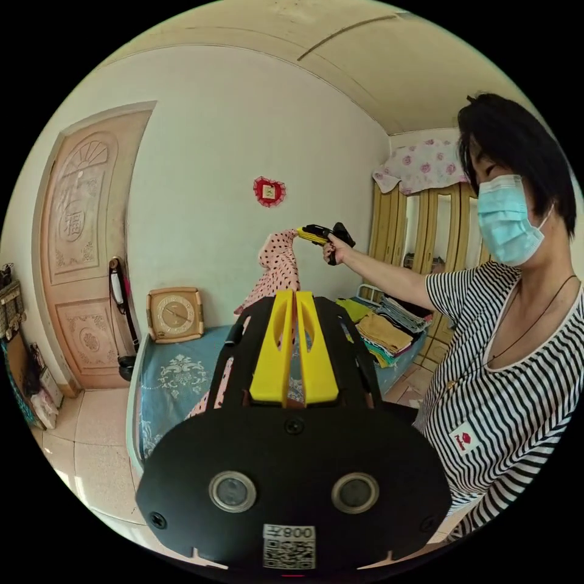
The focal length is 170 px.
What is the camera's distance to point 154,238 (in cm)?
119.3

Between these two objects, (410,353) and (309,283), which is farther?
(309,283)

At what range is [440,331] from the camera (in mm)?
2075

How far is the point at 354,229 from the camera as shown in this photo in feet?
8.18

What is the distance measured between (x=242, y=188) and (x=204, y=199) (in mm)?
404

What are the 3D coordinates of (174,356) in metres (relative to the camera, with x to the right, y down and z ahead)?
(-1.023, 0.505, 1.198)

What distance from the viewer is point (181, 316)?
1.46m

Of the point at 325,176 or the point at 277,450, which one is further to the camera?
the point at 325,176

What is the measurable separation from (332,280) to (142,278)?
2.40 meters

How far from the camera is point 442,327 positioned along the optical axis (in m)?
2.05

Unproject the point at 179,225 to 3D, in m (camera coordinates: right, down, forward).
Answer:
(-1.059, -0.659, 1.297)

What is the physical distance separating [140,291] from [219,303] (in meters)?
0.83

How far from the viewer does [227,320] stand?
1827 mm

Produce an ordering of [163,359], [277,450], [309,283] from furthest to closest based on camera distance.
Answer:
1. [309,283]
2. [163,359]
3. [277,450]

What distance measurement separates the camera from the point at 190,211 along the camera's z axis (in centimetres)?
130.7

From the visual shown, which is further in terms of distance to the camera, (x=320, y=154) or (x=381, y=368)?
(x=320, y=154)

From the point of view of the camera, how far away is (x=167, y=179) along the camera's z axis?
3.499 feet

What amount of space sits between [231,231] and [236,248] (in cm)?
18.2

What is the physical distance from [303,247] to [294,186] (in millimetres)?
770

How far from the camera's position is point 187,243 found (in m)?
1.39

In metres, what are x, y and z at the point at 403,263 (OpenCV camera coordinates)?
(1.693, -0.521, 2.315)

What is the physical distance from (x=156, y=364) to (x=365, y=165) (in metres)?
3.78

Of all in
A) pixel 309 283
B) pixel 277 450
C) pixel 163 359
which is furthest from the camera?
pixel 309 283
